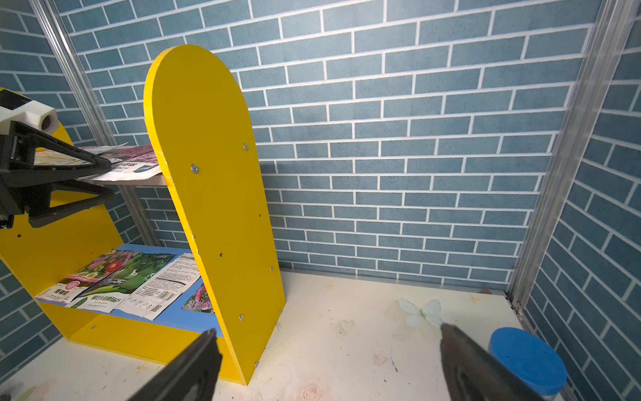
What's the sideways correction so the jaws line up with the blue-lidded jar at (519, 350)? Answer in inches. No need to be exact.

From here, 9 in right.

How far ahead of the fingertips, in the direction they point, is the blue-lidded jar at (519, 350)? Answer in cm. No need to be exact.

11 cm.

